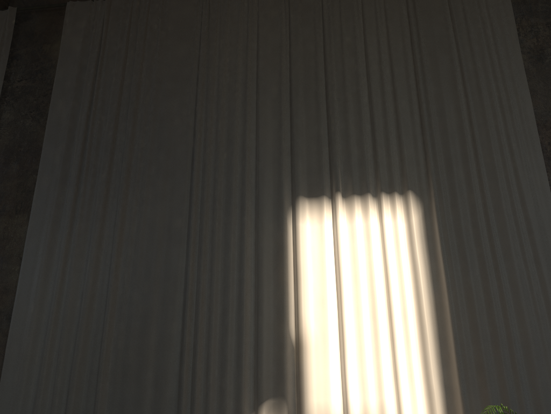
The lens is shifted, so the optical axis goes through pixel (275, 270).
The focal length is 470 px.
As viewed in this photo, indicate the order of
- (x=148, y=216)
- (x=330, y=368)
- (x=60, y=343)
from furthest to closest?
(x=148, y=216), (x=60, y=343), (x=330, y=368)

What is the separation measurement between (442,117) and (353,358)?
12.7 feet

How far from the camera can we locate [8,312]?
278 inches

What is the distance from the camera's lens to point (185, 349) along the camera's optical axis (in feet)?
20.9

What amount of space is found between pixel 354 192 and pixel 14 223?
5.36 metres

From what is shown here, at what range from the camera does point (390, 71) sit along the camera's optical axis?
7.51 metres

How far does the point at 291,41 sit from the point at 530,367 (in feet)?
20.1

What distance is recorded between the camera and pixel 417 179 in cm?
690

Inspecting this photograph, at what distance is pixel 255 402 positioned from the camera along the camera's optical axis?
20.2 feet

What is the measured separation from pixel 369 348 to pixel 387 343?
0.26 meters

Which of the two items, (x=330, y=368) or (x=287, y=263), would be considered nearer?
(x=330, y=368)

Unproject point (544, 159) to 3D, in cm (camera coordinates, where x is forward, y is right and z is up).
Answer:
(693, 395, 163)

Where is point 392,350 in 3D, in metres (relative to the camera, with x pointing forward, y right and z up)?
(6.17, 1.53, -1.04)

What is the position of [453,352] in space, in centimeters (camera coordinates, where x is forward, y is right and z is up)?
(600, 226, -104)

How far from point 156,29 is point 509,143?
6139 millimetres

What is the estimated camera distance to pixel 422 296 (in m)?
6.28

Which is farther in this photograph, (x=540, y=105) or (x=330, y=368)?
(x=540, y=105)

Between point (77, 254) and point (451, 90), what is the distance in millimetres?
6193

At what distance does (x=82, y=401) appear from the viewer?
6.41 meters

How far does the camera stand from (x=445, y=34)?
7.60 meters

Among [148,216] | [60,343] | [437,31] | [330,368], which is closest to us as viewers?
[330,368]

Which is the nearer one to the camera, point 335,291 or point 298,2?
point 335,291

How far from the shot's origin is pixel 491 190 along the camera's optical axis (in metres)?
6.73
